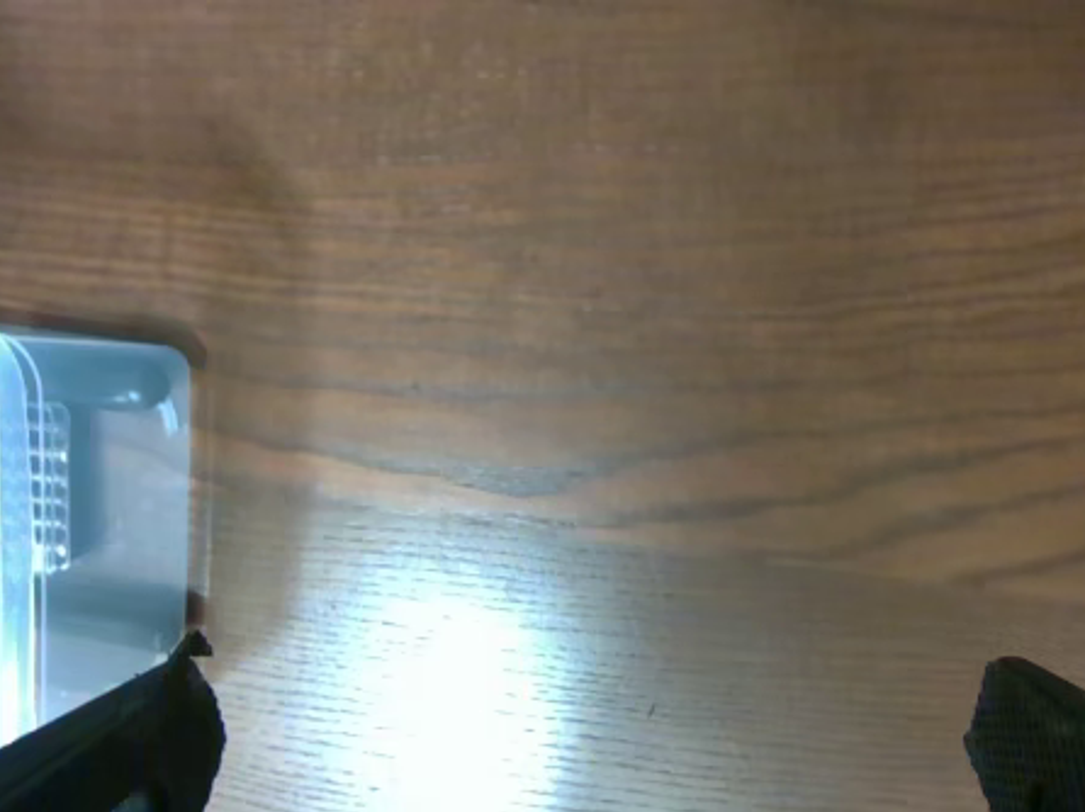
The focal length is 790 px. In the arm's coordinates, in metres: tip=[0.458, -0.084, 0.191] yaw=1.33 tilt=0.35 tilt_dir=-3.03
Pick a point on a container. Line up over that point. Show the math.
Container: pixel (3, 591)
Where the gripper would land: (660, 472)
Gap right in the picture ≈ -0.187 m
Gap up in the picture ≈ -0.026 m
Picture right, in the arm's axes = (cos(yaw), sin(yaw)) = (cos(1.33), sin(1.33)) = (0.238, 0.971)
Picture up, in the arm's axes = (-sin(yaw), cos(yaw)) = (-0.971, 0.238)
Move = gap right × picture right + gap up × picture up = -0.187 × (0.238, 0.971) + (-0.026) × (-0.971, 0.238) = (-0.019, -0.188) m
Target = tip + move = (0.458, -0.084) + (-0.019, -0.188) = (0.439, -0.272) m
Distance to move = √((-0.019)² + (-0.188)²) = 0.189 m
Lined up before the move (within 0.02 m)? 0.189 ≥ 0.02, so no
